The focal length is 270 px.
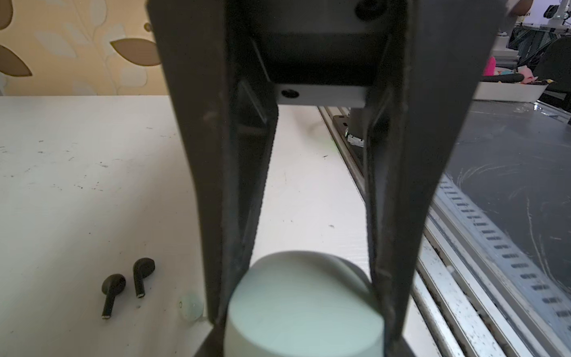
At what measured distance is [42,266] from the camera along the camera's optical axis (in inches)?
10.17

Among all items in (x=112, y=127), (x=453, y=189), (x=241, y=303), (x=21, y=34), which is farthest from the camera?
(x=21, y=34)

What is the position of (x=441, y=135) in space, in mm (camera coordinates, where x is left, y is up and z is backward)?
(-35, 9, -57)

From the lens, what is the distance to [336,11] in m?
0.07

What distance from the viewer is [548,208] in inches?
12.12

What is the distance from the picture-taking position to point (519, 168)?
1.240ft

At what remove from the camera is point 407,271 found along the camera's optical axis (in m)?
0.07

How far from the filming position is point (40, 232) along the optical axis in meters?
0.29

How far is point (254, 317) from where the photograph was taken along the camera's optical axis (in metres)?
0.07

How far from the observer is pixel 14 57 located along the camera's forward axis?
627 mm

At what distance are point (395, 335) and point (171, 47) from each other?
0.09 m

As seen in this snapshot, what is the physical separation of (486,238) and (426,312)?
0.12 metres

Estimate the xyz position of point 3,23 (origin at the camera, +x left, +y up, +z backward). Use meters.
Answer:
(0.586, 0.305, -0.593)

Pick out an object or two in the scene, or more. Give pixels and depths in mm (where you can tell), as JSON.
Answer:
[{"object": "mint case", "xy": [303, 339]}, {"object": "desk", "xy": [45, 171], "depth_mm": 379}]

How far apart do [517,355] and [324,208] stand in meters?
0.20

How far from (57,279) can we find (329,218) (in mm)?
250

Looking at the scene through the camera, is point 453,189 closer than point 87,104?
Yes

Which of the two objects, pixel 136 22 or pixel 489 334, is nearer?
pixel 489 334
